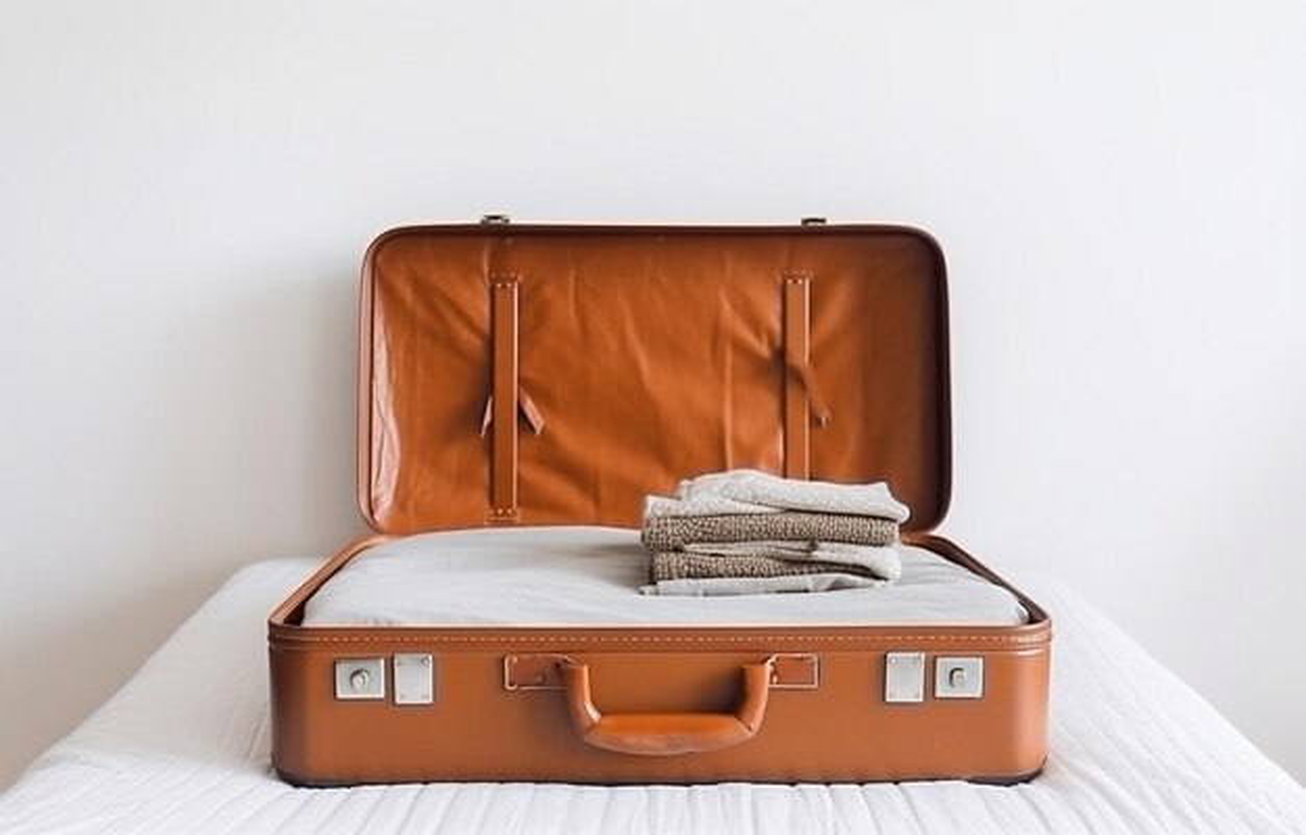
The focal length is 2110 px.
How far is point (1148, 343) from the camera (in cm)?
219.8
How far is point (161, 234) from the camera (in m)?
2.19
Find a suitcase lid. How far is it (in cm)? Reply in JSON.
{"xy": [643, 368], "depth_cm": 212.5}
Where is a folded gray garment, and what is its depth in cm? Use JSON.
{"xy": [766, 529], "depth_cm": 168.0}
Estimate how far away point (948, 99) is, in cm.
217.7
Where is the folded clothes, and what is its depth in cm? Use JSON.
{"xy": [770, 535], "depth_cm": 168.2}
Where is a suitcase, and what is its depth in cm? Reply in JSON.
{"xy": [614, 431], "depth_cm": 212.3}
